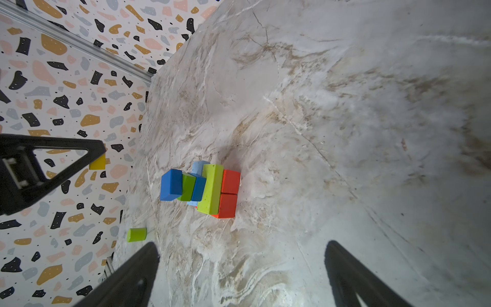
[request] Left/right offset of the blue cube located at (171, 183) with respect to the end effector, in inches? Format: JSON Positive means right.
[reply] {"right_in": -3.2}
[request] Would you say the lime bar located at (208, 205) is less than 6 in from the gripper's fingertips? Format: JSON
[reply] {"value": true}
